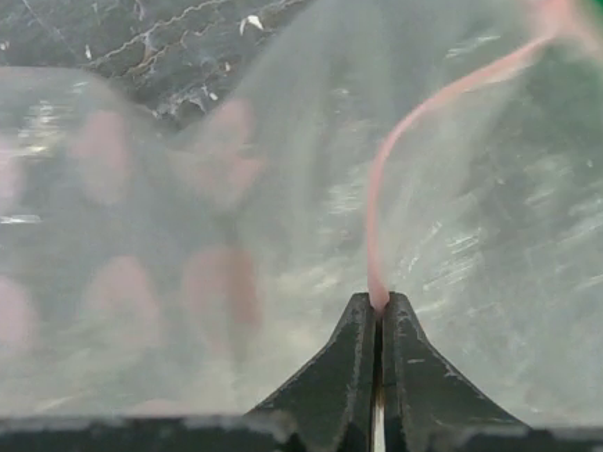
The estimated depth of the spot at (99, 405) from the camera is 0.264 m.
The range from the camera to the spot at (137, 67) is 0.273 m.
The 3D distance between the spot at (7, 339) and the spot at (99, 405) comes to 0.045 m.
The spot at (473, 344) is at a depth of 0.325 m.
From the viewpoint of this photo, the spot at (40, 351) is 0.258 m away.
